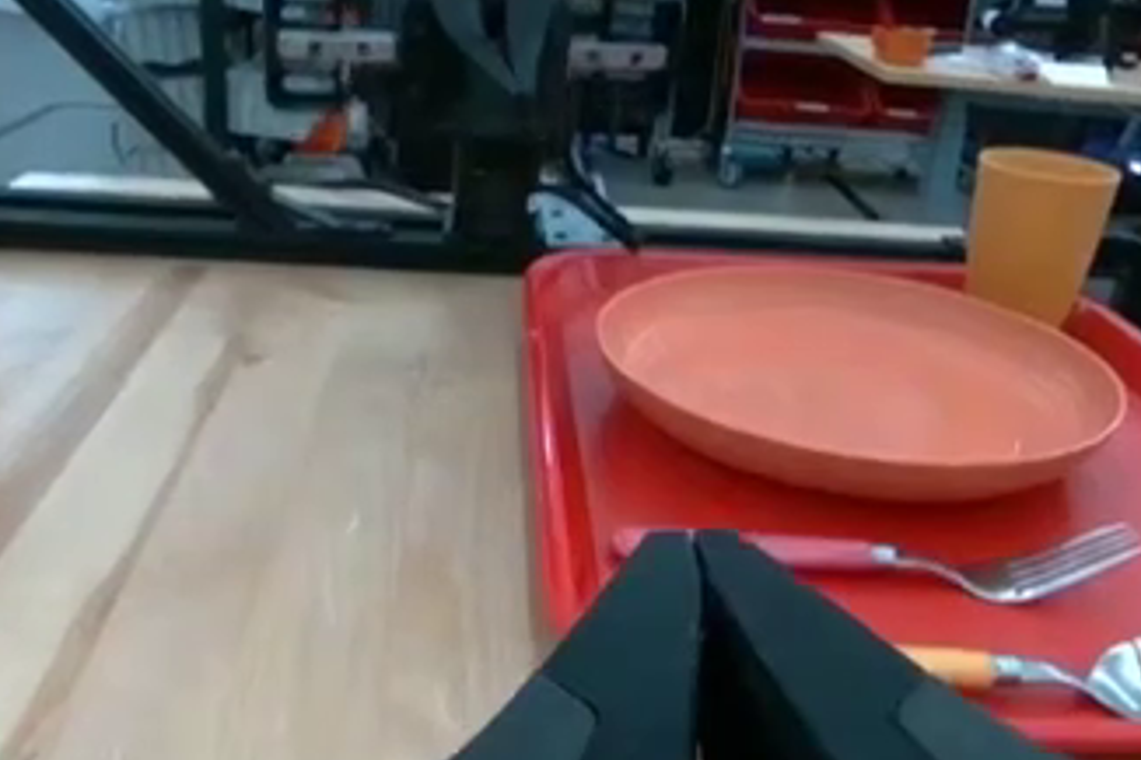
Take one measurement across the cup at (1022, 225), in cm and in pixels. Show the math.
Physical size: about 6.9 cm
Endpoints: (973, 209), (1093, 249)
Apparent size = sqrt((1093 - 973)^2 + (249 - 209)^2) = 126 px
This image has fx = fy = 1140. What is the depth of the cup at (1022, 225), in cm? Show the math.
Distance = focal length * physical size / apparent size = 1140 * 6.9 / 126 = 62.4 cm
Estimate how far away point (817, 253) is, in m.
0.790
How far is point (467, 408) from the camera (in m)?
0.534
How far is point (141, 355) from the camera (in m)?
0.557
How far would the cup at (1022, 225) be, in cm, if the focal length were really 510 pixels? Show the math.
Distance = focal length * physical size / apparent size = 510 * 6.9 / 126 = 27.9 cm
